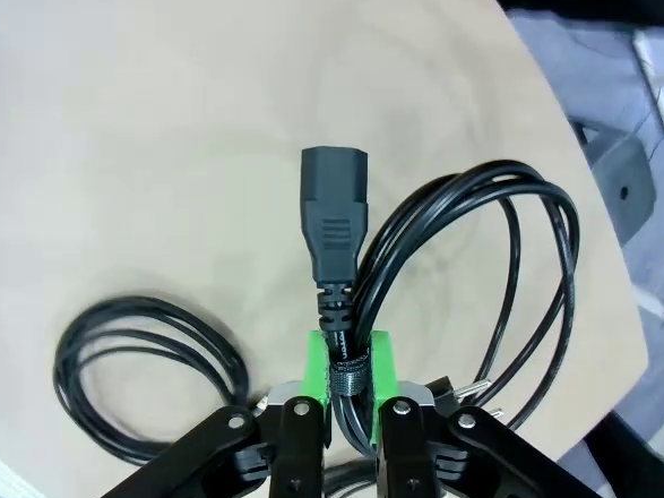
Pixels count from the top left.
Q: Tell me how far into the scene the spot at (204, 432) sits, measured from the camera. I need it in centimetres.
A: 9.1 centimetres
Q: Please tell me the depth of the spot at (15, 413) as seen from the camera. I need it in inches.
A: 10.3 inches
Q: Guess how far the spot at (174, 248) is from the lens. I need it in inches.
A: 9.8 inches
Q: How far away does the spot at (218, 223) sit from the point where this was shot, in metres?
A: 0.249 metres
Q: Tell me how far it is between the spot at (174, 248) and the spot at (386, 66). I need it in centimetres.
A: 17.7 centimetres
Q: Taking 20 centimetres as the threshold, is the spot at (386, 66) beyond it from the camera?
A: yes
